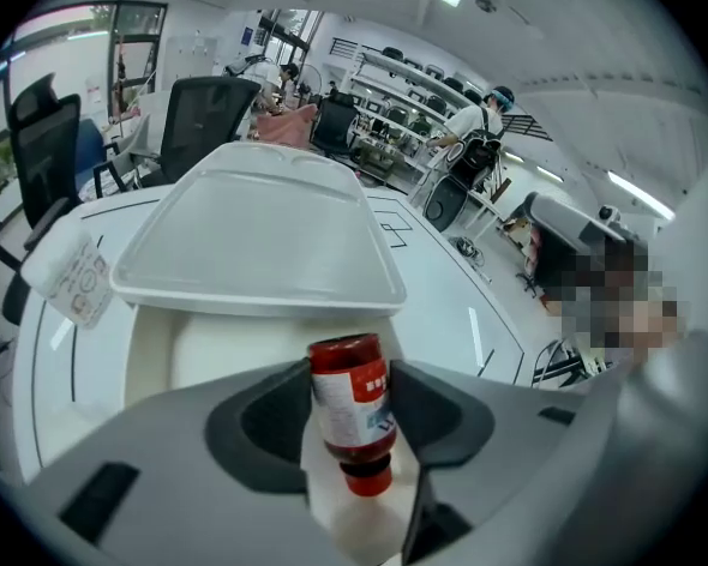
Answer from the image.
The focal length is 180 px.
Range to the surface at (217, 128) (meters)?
0.6
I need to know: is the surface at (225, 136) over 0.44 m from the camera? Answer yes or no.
Yes.
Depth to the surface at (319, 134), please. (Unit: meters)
2.1
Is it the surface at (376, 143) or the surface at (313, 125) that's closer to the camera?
surface at (313, 125)
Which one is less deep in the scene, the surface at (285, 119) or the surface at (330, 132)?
surface at (285, 119)
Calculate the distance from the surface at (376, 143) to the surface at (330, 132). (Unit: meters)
0.7
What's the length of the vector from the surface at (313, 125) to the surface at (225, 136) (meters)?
1.9
